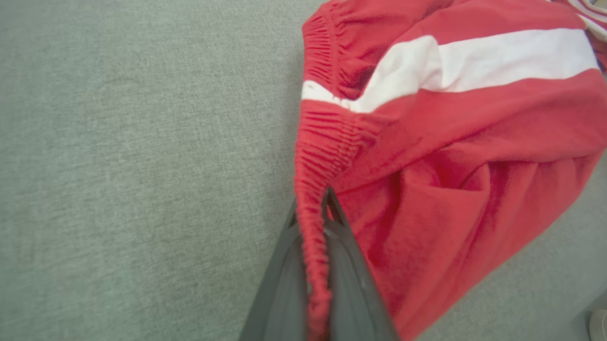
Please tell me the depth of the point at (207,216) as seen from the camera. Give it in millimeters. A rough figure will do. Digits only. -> 113
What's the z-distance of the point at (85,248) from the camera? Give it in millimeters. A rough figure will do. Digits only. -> 98
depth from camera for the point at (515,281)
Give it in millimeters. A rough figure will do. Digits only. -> 130
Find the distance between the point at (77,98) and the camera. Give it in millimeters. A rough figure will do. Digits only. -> 130
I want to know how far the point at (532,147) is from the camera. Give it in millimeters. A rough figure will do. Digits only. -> 134
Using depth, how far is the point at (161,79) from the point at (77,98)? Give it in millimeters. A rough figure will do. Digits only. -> 45
